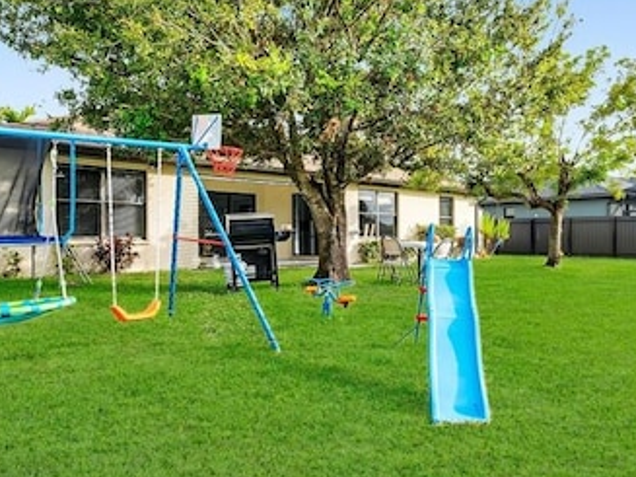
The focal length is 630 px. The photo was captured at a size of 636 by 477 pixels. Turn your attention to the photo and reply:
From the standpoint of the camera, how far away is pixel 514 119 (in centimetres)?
1345

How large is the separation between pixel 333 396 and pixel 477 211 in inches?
903

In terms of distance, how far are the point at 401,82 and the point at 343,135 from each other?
1.74 m

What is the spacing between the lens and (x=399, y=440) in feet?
14.5

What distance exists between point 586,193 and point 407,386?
101 ft

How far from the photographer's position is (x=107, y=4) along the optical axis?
37.8 ft

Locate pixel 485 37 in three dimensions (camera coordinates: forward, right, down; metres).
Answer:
(12.10, 3.31, -3.94)

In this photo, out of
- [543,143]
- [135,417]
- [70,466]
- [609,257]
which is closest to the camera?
[70,466]

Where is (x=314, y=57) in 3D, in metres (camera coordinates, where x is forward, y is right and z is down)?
(10.76, -0.03, -3.05)

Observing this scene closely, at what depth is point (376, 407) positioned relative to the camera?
5.18m

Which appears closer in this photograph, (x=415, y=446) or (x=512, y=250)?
(x=415, y=446)

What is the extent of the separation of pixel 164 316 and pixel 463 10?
868 cm

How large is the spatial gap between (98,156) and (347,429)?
13.3 meters

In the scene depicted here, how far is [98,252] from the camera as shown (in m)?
16.3

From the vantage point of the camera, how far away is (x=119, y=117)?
1190 cm

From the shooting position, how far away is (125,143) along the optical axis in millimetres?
6895

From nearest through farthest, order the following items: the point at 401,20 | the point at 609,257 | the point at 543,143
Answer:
1. the point at 401,20
2. the point at 543,143
3. the point at 609,257

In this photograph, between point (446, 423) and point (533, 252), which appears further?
point (533, 252)

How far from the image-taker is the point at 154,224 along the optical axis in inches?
684

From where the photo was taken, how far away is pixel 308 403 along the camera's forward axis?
5302 millimetres

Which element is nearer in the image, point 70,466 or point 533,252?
point 70,466

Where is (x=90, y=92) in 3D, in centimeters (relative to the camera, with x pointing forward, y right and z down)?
(1237, -413, -270)

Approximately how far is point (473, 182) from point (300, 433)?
16533 mm
